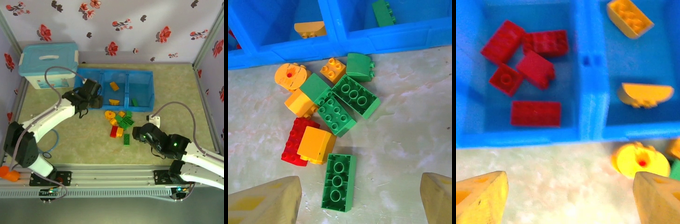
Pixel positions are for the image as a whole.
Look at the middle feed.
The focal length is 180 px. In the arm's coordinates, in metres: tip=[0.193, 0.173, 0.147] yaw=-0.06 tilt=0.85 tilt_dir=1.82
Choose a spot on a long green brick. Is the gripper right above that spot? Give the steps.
Long green brick: at (338, 181)
Where the gripper would land: (399, 181)
Offset right in the image ≈ -0.071 m
Offset up in the image ≈ 0.001 m
Image right, in the arm's axes = (cos(yaw), sin(yaw)) = (cos(-0.06), sin(-0.06)) = (0.998, -0.060)
Image up, in the arm's axes = (-sin(yaw), cos(yaw)) = (0.060, 0.998)
Move = offset right × image right + offset up × image up = -0.071 × (0.998, -0.060) + 0.001 × (0.060, 0.998) = (-0.071, 0.005) m
New position = tip + move = (0.193, 0.173) + (-0.071, 0.005) = (0.122, 0.178) m
Length of the move = √((-0.071)² + 0.005²) = 0.071 m
Lined up (within 0.02 m)? 0.071 ≥ 0.02, so no
